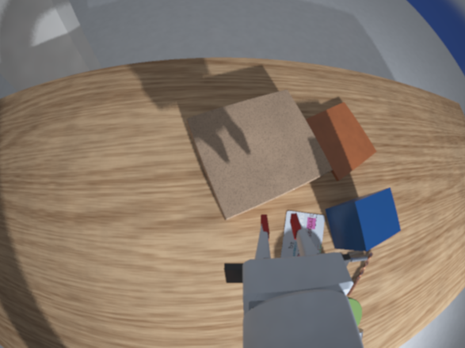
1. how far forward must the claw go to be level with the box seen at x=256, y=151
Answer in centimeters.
7.7 cm
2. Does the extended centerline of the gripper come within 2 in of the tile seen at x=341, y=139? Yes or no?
No
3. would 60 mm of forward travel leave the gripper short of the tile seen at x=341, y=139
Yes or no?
Yes
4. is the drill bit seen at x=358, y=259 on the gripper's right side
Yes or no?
Yes
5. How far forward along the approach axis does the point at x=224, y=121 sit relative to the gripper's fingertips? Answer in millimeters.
99 mm
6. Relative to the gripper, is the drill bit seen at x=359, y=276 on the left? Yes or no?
No
